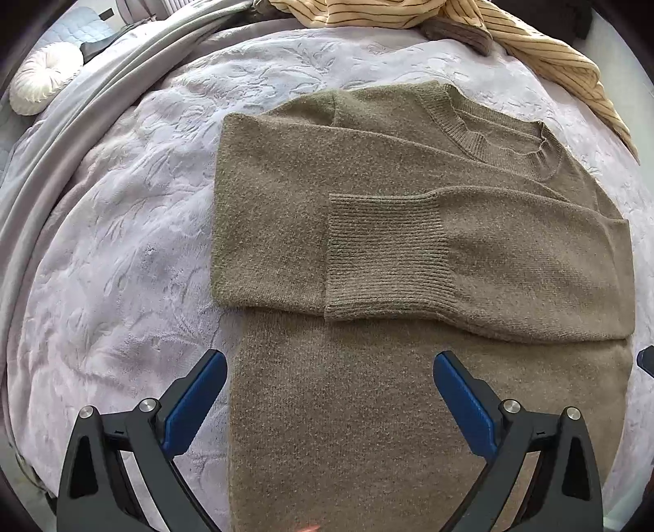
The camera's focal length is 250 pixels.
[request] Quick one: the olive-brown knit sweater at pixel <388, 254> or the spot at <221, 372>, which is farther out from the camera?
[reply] the olive-brown knit sweater at pixel <388, 254>
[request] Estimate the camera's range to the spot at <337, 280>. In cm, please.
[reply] That's 14 cm.
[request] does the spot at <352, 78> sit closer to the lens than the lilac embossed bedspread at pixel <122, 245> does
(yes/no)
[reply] No.
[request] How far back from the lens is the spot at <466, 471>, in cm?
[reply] Close to 11 cm.
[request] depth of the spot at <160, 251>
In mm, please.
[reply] Close to 155 mm.
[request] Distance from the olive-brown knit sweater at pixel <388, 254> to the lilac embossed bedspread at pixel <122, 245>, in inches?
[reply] They're about 9 in apart.
